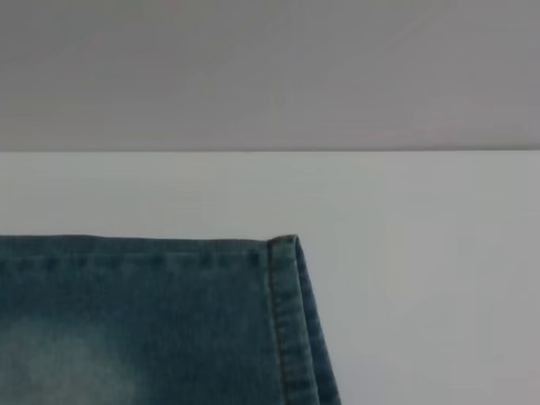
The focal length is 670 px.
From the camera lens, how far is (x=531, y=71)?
1.398 ft

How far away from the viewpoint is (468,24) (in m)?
0.403

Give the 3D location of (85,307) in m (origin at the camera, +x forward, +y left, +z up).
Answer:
(0.365, 0.101, -0.057)

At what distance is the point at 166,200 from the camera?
429 mm

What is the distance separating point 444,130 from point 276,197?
0.417 feet

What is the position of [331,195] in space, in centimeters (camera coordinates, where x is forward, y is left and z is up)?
(43.2, -4.0, 0.5)

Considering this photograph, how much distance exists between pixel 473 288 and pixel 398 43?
0.499 ft

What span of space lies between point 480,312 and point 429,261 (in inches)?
1.63

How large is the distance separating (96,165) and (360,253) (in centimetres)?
19.0

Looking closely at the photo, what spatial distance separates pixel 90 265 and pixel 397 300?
0.176 meters

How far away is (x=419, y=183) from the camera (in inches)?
17.34

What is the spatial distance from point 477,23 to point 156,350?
0.861ft

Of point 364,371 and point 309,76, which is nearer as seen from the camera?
point 364,371

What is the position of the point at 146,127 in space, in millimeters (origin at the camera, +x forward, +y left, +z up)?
(458, 85, 51)

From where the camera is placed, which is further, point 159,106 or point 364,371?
point 159,106

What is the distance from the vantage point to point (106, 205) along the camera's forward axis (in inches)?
16.74

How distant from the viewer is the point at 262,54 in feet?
1.363

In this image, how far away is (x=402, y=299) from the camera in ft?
1.213

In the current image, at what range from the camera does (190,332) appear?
0.352 metres

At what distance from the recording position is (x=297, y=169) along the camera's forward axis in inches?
17.74

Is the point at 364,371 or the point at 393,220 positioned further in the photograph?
the point at 393,220
